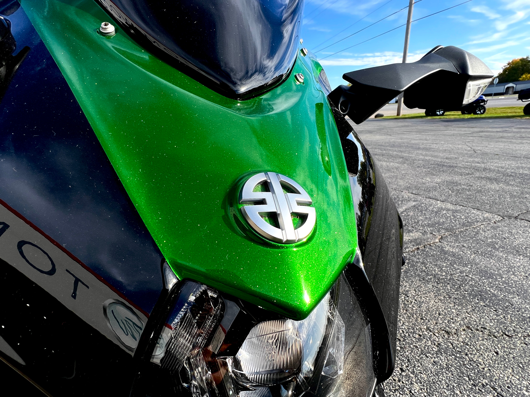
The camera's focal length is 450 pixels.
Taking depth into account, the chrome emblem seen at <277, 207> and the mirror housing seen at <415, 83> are 15.3 inches apart.
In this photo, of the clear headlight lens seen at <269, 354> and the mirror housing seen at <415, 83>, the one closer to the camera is the clear headlight lens.
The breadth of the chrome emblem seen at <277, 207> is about 2.7 inches.
